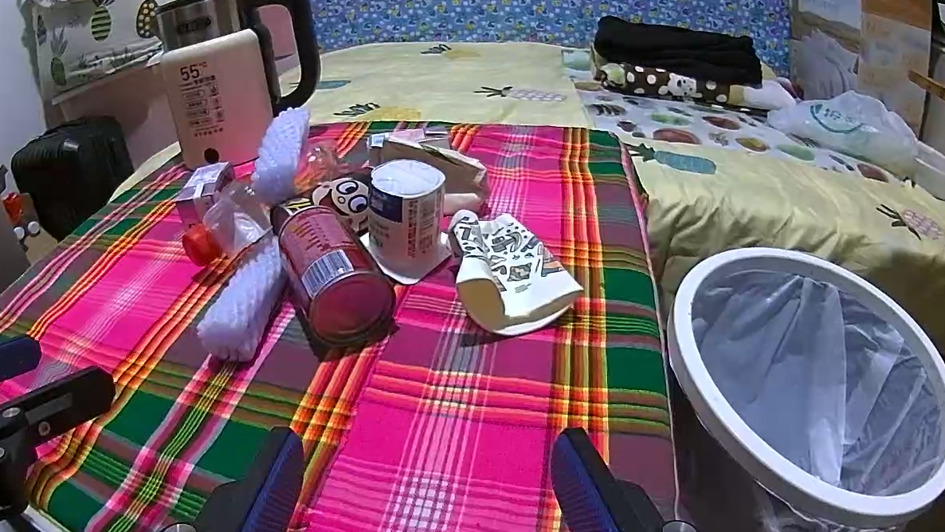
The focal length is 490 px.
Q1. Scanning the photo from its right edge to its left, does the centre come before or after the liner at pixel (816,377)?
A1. After

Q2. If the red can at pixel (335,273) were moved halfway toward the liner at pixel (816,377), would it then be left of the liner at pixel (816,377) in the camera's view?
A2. Yes

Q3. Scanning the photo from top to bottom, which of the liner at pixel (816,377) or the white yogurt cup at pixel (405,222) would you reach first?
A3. The white yogurt cup

